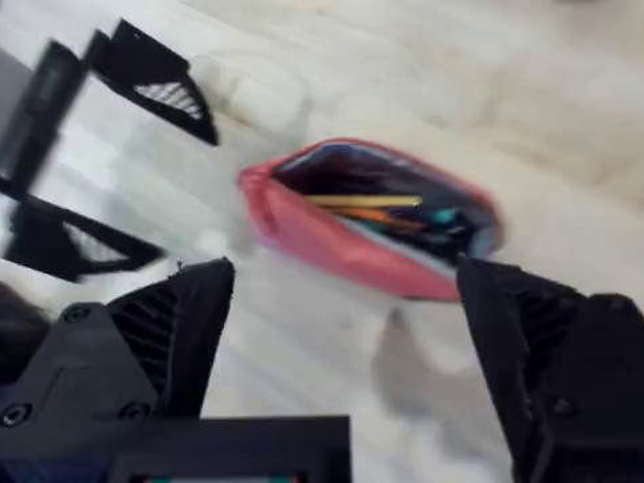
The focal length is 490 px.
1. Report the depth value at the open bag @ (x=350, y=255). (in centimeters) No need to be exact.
37 cm
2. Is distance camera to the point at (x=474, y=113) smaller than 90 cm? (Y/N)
Y
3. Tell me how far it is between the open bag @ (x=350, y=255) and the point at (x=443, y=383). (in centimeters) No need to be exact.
14 cm
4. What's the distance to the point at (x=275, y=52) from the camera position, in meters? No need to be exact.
0.52 m
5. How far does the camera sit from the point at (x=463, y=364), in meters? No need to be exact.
0.41 m
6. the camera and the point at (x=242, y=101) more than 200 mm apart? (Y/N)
Y
